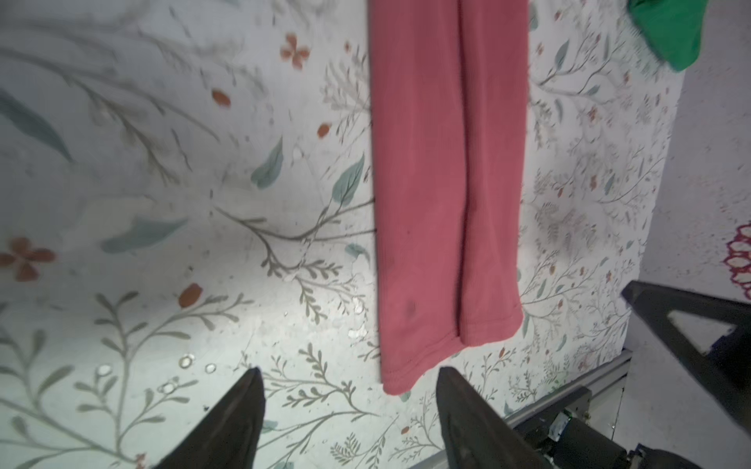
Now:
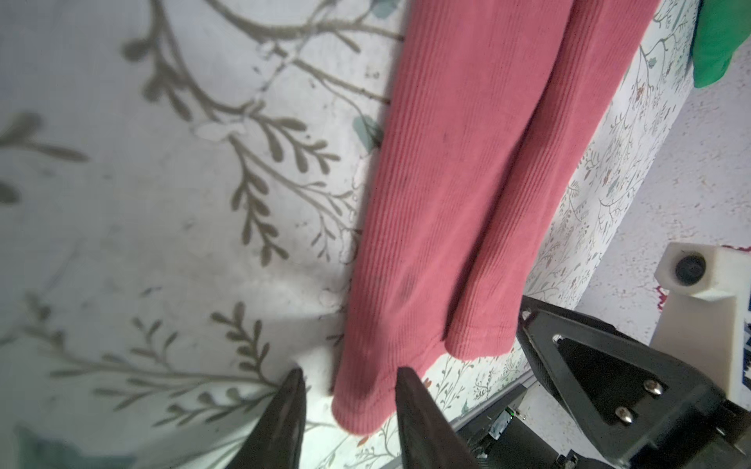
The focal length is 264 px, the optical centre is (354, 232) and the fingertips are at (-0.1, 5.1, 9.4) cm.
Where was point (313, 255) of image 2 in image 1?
[339, 314]
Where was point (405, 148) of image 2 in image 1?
[387, 245]
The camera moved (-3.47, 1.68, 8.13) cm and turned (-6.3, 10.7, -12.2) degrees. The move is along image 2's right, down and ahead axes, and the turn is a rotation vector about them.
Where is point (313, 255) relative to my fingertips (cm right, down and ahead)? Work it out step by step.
Same point in image 1: (339, 314)
Lens distortion: small
Without the rotation = (339, 314) rotated by (6.3, -10.7, 12.2) degrees = (276, 275)
Parallax in x = 276 − 313 = -37 px
Pixels from centre = 276 − 354 = -78 px
Depth = (focal length × move right − pixels from centre × move ahead) / parallax = (264 × (-3.47) − (-78) × 8.13) / (-37) = (-916.08 − (-634.14)) / (-37) = -281.94 / (-37) = 7.6 cm
Right of the camera = (x − centre x) × depth / focal length = (313 − 354) × 7.6 / 264 = -1.2 cm
Down from the camera = (y − centre y) × depth / focal length = (255 − 232) × 7.6 / 264 = 0.7 cm
Offset = (right, down, depth) − fingertips = (-1.2, 0.7, 7.6) − (-0.1, 5.1, 9.4) = (-1.1, -4.4, -1.8) cm
Between the fingers? no
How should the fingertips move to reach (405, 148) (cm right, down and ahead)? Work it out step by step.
Same point in image 1: (387, 245)
Lens distortion: small
Without the rotation = (387, 245) rotated by (6.3, -10.7, 12.2) degrees = (337, 217)
Parallax in y = 217 − 148 = 69 px
Pixels from centre = 217 − 232 = -15 px
Depth = (focal length × move down − pixels from centre × move ahead) / parallax = (264 × 1.68 − (-15) × 8.13) / 69 = (443.52 − (-121.95)) / 69 = 565.47 / 69 = 8.2 cm
Right of the camera = (x − centre x) × depth / focal length = (405 − 354) × 8.2 / 264 = 1.6 cm
Down from the camera = (y − centre y) × depth / focal length = (148 − 232) × 8.2 / 264 = -2.6 cm
Offset = (right, down, depth) − fingertips = (1.6, -2.6, 8.2) − (-0.1, 5.1, 9.4) = (1.7, -7.7, -1.2) cm
Between the fingers? no
